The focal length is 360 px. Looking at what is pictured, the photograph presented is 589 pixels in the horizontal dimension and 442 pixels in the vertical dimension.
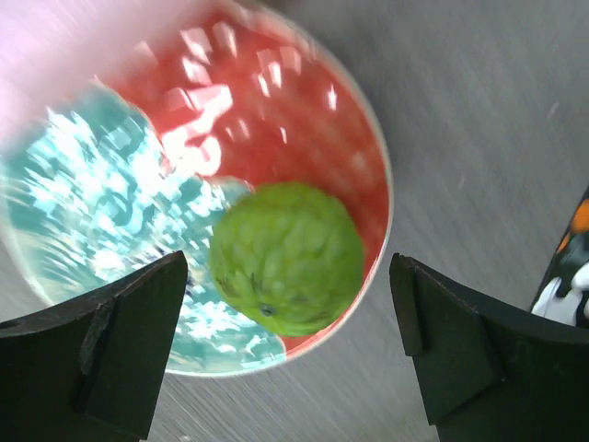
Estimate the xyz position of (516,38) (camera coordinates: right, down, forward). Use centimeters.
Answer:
(12.1, -10.0, 19.6)

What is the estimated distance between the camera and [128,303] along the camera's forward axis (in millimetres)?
100

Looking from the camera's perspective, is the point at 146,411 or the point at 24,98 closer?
the point at 146,411

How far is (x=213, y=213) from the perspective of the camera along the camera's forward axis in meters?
0.215

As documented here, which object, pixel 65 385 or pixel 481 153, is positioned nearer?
pixel 65 385

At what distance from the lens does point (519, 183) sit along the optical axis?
0.221 m

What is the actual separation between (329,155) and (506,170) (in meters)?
0.112

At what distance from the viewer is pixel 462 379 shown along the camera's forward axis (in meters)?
0.090

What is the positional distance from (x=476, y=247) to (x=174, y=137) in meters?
0.199

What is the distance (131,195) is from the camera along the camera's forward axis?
0.210 meters

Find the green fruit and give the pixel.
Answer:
[287,258]

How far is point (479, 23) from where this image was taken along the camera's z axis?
0.635ft

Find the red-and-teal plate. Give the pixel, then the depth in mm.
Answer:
(379, 175), 193 mm

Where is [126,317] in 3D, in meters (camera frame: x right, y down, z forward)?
(-0.047, 0.027, 0.100)

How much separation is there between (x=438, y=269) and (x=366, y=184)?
87mm

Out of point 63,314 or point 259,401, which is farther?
point 259,401

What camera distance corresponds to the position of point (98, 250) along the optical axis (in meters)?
0.218

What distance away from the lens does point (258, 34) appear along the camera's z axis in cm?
17.4

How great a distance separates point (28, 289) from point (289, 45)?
0.760 feet
